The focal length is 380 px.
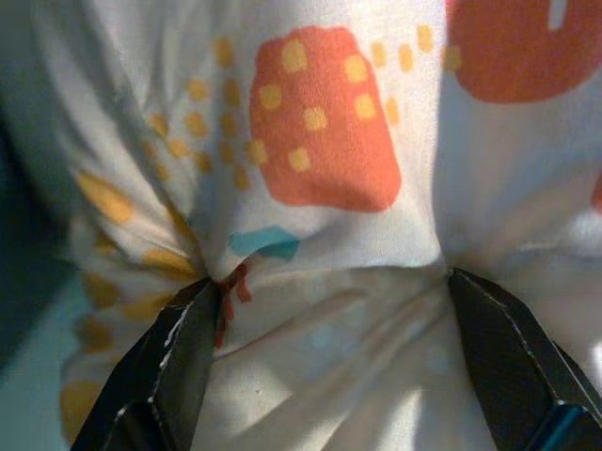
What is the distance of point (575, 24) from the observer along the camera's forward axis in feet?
0.21

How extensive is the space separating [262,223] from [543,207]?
6.0 centimetres

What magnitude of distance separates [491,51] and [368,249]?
45 mm

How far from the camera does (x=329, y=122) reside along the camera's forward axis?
0.07 m

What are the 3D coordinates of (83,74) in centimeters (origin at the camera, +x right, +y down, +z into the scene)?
(-4.8, -3.2, 8.3)

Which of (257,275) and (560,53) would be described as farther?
(257,275)

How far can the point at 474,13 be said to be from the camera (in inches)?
2.76

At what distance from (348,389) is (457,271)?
43mm

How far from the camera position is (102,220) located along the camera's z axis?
10.0cm

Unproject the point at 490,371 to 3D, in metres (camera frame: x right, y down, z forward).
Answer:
(0.043, 0.034, 0.086)

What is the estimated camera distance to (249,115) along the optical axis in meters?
0.07

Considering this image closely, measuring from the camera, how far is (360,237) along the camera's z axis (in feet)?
0.26

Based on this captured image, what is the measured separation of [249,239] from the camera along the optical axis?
0.09 metres

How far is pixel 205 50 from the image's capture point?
0.07 m

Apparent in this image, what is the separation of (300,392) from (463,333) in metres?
0.05

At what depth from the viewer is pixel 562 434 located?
0.221ft

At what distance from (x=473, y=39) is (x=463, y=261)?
0.06m

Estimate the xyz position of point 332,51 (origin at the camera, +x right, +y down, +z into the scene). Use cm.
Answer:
(0.5, -2.9, 6.4)

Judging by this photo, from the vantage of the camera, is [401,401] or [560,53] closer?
[560,53]

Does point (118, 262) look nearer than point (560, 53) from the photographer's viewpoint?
No

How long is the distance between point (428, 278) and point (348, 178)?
0.05 meters
